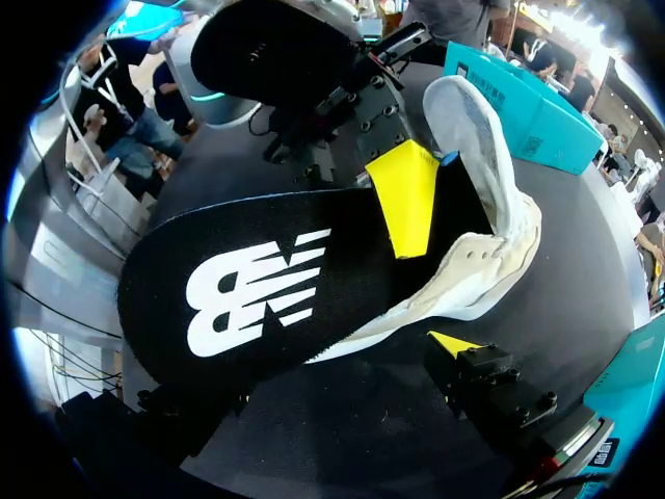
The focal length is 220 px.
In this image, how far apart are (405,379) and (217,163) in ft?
1.293

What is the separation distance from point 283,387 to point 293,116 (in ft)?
0.672

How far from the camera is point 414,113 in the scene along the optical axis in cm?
33.4

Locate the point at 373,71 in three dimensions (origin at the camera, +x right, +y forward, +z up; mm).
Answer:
(11, 69, 79)

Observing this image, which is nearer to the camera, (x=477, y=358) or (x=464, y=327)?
(x=477, y=358)

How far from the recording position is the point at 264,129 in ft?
1.074

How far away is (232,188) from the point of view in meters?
0.263

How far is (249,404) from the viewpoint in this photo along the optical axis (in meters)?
0.151

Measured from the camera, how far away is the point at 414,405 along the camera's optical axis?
14.9 centimetres

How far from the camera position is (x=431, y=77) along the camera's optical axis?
0.452m

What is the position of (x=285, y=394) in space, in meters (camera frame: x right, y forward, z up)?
(-0.054, 0.157, -0.121)

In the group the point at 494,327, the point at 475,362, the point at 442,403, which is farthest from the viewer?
the point at 494,327

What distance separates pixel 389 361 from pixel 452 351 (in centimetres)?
10.4

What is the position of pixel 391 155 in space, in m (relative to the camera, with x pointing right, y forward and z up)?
(0.015, 0.068, 0.034)

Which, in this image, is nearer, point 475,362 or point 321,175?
point 475,362

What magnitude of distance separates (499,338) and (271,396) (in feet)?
0.729

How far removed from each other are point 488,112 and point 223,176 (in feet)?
1.088

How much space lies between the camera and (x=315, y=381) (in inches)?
6.41

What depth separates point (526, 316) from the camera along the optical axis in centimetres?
17.3

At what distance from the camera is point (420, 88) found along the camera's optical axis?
0.399m

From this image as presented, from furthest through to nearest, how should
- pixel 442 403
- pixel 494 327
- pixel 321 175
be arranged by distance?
pixel 494 327 > pixel 442 403 > pixel 321 175

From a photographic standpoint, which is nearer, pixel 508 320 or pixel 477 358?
pixel 477 358

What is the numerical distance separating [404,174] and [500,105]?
419 millimetres
